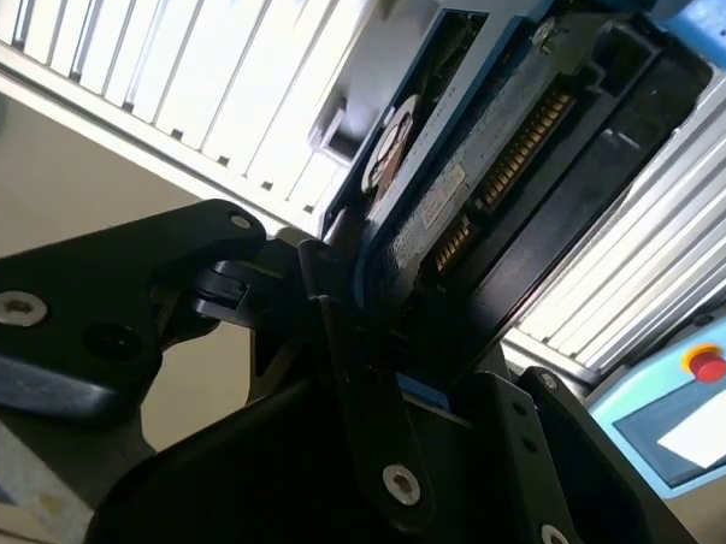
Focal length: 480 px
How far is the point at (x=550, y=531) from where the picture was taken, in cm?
6.7 cm

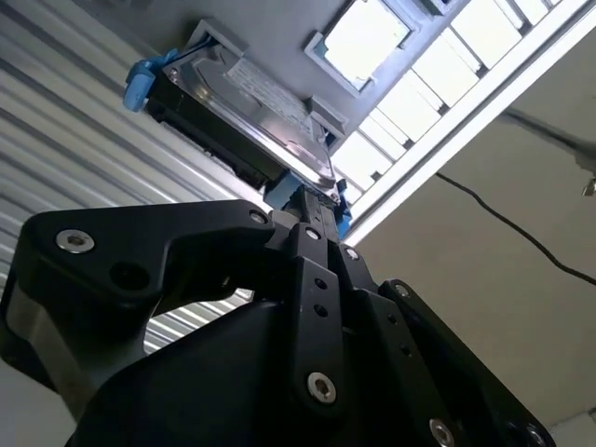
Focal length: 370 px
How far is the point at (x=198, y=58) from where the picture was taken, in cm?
18.4 cm

